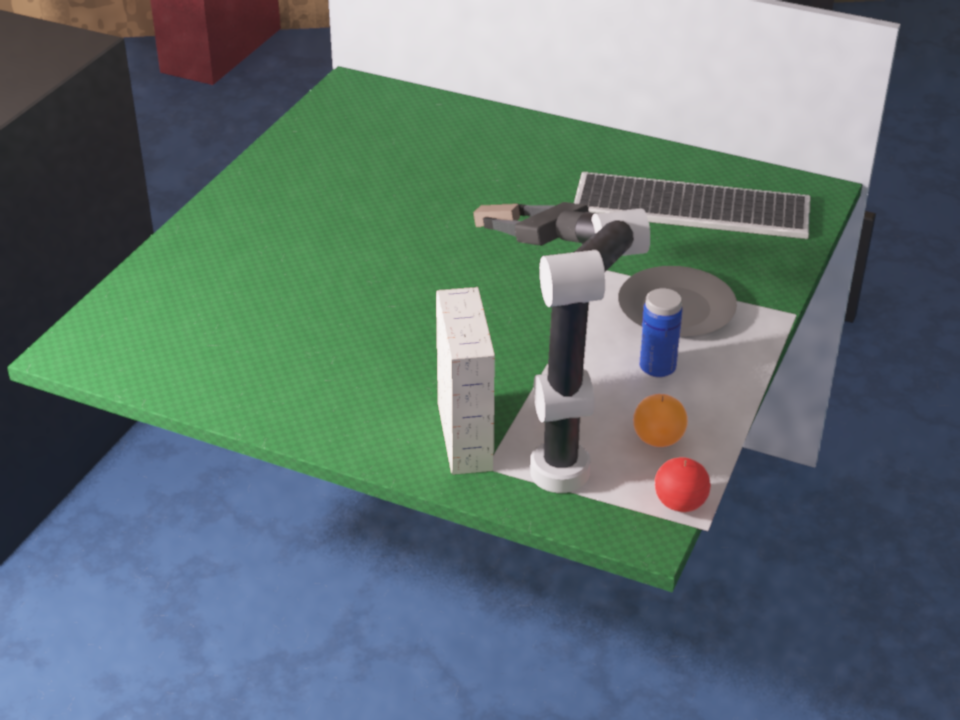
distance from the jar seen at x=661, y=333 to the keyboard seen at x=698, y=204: 0.52 metres.
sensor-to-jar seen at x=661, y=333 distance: 2.47 metres.
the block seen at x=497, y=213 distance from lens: 2.55 metres.
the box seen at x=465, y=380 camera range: 2.24 metres.
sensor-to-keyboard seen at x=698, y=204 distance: 2.91 metres.
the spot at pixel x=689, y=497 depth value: 2.24 metres.
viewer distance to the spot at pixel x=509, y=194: 2.96 metres.
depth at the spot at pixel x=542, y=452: 2.34 metres.
